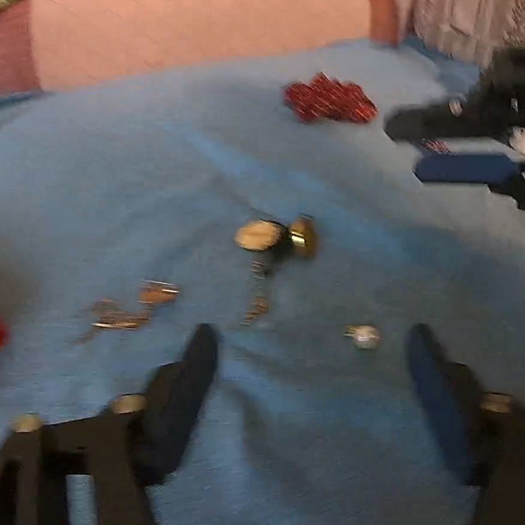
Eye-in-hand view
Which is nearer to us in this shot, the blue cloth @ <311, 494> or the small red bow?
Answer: The blue cloth
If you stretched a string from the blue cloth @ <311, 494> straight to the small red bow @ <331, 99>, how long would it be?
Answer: 33.7cm
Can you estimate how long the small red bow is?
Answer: 9.0cm
